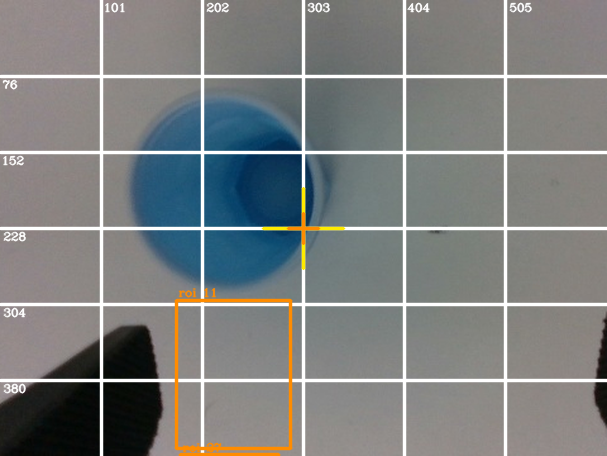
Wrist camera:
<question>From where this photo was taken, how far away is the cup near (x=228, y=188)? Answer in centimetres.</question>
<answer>26.1 cm.</answer>
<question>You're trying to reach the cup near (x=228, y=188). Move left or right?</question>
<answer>Left.</answer>
